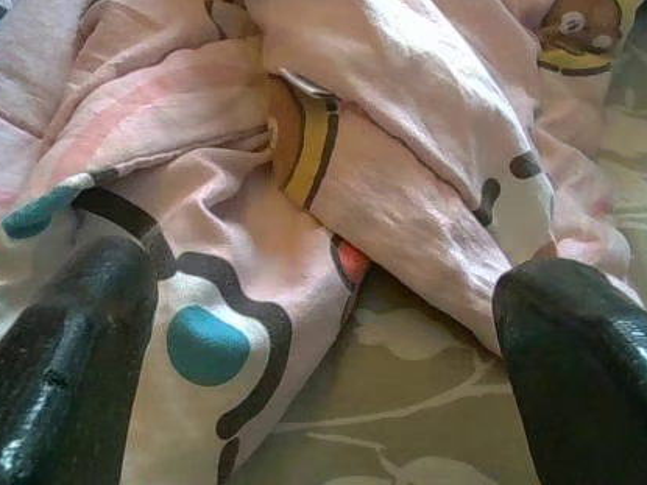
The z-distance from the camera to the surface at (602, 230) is 30.2 cm.
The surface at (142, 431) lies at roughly 19.8 cm from the camera.
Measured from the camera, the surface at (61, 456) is 5.9 cm away.
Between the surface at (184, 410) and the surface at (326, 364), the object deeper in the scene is the surface at (326, 364).
